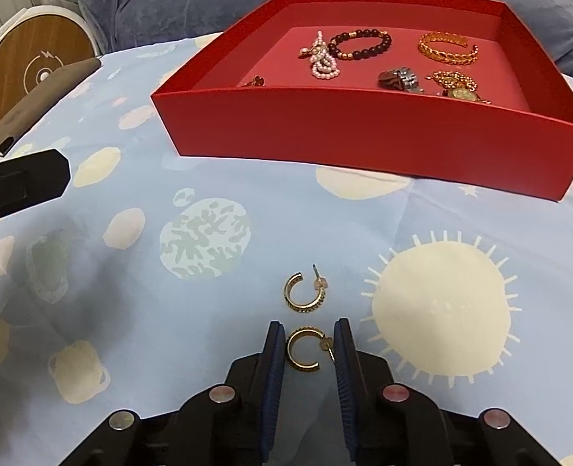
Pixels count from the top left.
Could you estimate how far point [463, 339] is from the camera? 11.2 centimetres.
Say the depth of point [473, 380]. 10.2 centimetres.
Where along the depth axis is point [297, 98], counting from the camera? 15.0 centimetres.
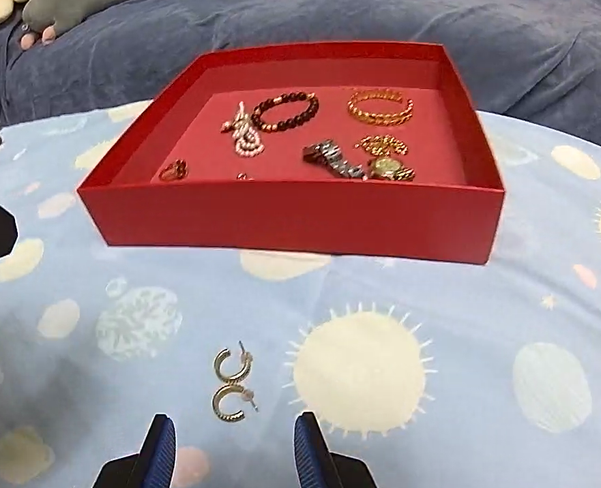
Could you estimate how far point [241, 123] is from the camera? 33.6 centimetres.
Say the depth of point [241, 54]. 39.1 centimetres.
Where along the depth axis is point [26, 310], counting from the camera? 22.5 centimetres.
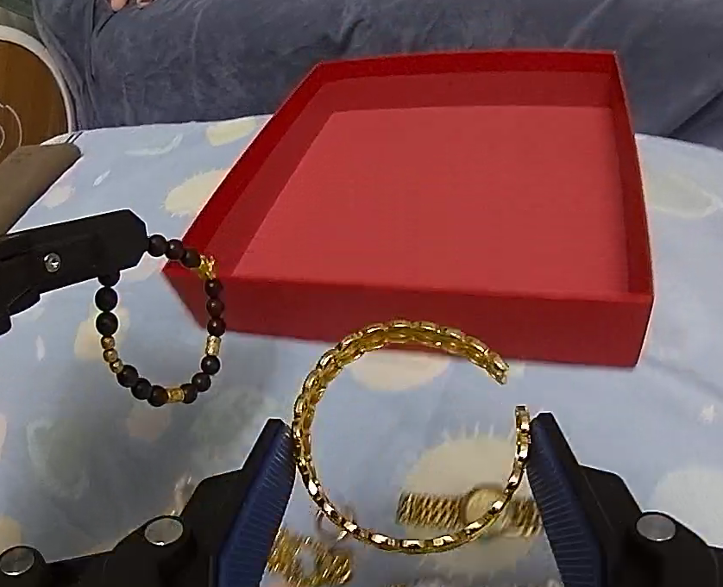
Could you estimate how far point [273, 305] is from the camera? 26.1 centimetres.
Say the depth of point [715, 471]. 17.7 centimetres.
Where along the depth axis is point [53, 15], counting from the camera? 100.1 centimetres.
